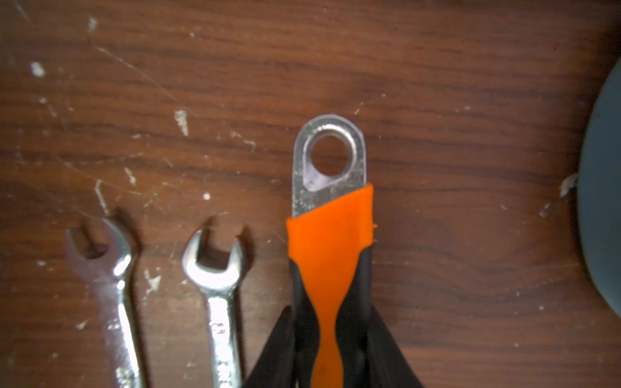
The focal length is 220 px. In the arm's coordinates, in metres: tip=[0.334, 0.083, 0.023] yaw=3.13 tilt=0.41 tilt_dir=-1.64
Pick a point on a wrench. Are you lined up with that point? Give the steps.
Wrench: at (106, 271)
Where the gripper would land: (317, 318)
Offset right in the picture: about -0.091 m
Offset up in the picture: about 0.019 m
Picture right, in the arm's axes = (cos(yaw), sin(yaw)) = (cos(3.13), sin(3.13)) = (-1.000, 0.012)
Picture up, in the arm's axes = (-sin(yaw), cos(yaw)) = (-0.012, -1.000)
Move = offset right * picture right + offset up * picture up = -0.091 * (-1.000, 0.012) + 0.019 * (-0.012, -1.000) = (0.091, -0.020) m
Goal = tip + move = (0.334, 0.083) + (0.091, -0.020) = (0.425, 0.063) m
Distance to move = sqrt(0.091^2 + (-0.020)^2) = 0.093 m
Lined up (within 0.02 m)? 0.093 >= 0.02, so no
